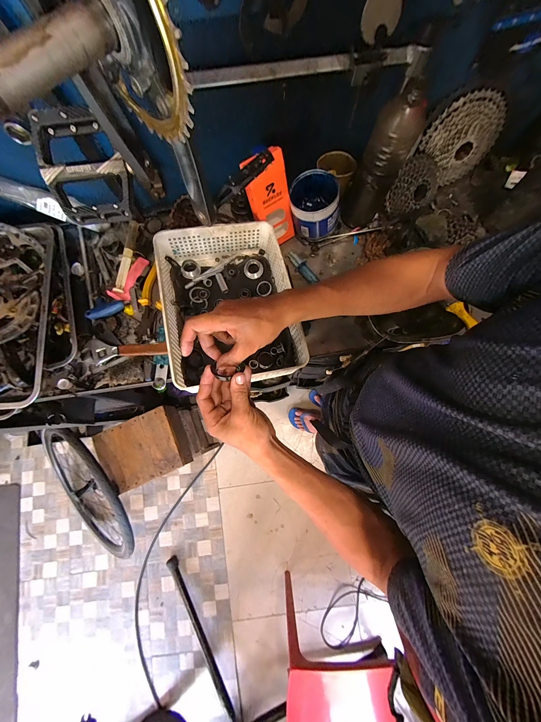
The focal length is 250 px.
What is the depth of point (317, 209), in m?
0.524
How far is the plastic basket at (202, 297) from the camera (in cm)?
52.6
